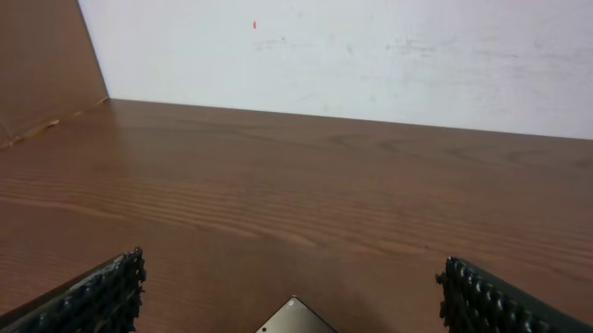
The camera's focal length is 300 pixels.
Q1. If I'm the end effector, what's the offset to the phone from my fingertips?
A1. Left by 0.003 m, down by 0.145 m and forward by 0.092 m

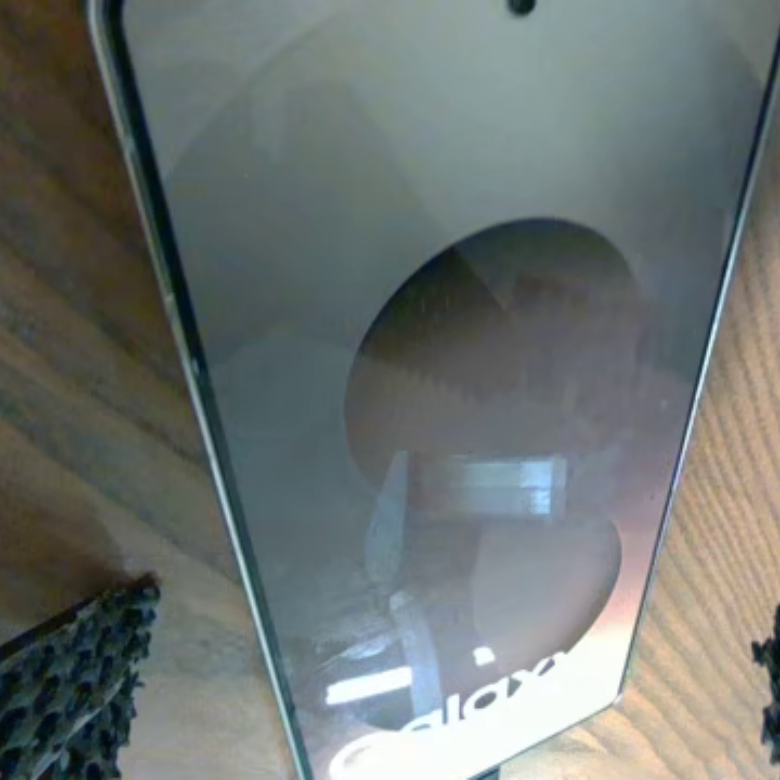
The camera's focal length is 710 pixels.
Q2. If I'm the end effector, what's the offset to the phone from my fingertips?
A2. Left by 0.001 m, up by 0.060 m and forward by 0.009 m

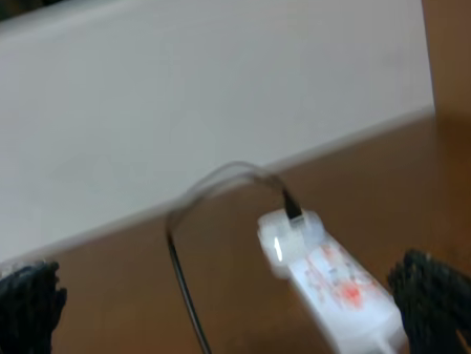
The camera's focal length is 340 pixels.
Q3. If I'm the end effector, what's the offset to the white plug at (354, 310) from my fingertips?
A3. Right by 0.114 m, down by 0.159 m and forward by 0.136 m

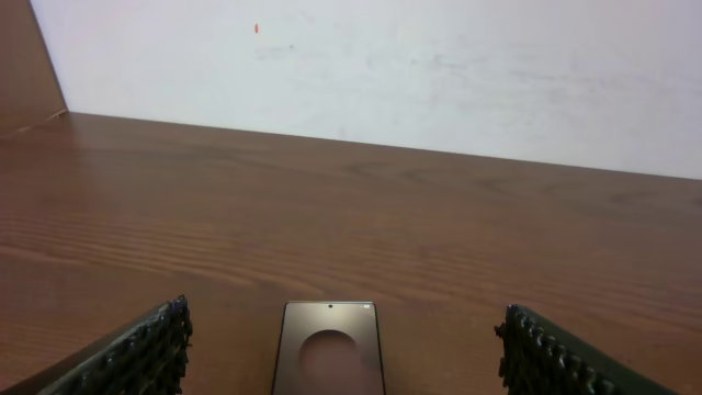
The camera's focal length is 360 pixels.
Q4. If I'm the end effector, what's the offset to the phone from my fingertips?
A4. Left by 0.016 m, down by 0.153 m and forward by 0.116 m

